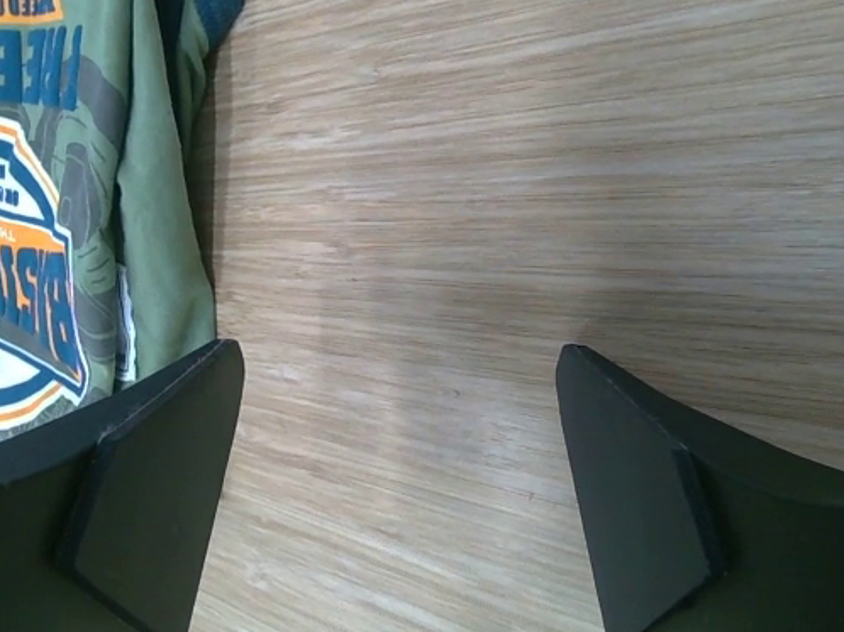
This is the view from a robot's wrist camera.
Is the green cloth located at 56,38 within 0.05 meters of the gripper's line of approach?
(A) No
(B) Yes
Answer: A
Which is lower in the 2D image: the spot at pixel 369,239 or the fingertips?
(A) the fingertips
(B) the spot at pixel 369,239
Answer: A
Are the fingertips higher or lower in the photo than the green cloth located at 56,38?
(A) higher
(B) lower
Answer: B
